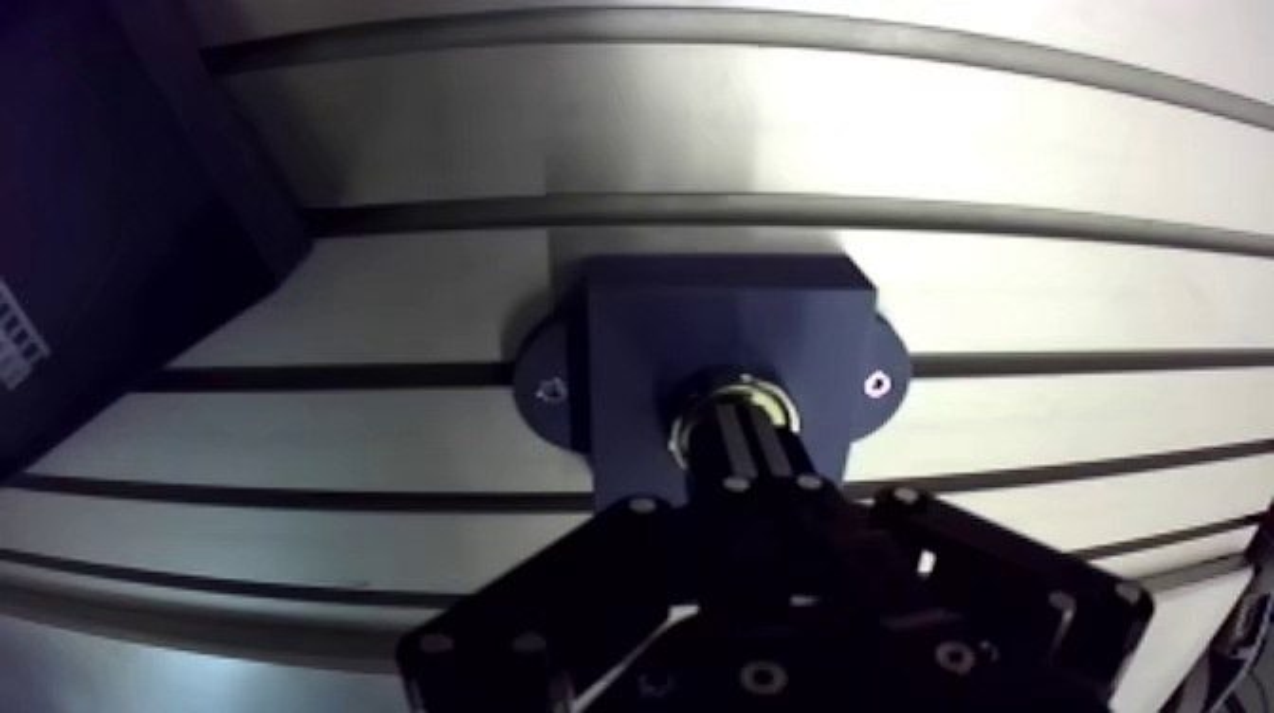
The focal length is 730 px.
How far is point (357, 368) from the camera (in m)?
0.221
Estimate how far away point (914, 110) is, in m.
0.178
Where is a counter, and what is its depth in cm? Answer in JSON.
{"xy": [986, 236], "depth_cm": 19.6}
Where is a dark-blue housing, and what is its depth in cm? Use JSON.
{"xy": [645, 342], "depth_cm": 18.3}
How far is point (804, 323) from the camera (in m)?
0.182
